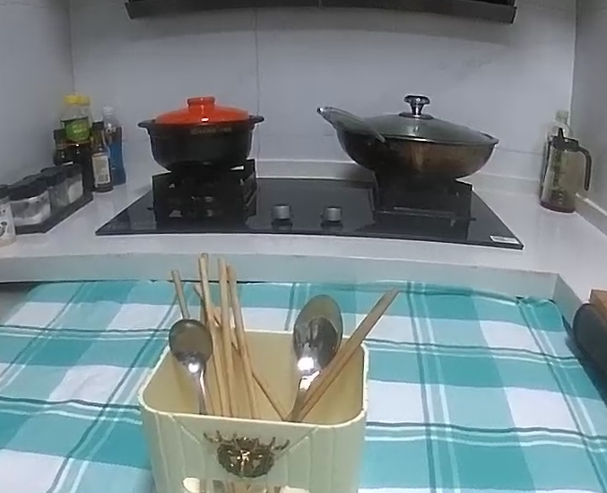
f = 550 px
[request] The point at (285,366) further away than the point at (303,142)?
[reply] no
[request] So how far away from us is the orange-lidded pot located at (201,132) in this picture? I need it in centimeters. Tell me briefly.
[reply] Close to 102.7 centimeters.
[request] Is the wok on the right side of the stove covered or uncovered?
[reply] The wok is covered with a lid.
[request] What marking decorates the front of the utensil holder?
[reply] A gold-coloured deer head with antlers
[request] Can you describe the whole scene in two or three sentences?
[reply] This is a kitchen with two cooking vessels on a black gas stove set into a pale counter, with bottles and jars on either side. In the foreground, a cream holder contains chopsticks and metal spoons. A teal and white cloth lies behind the holder.
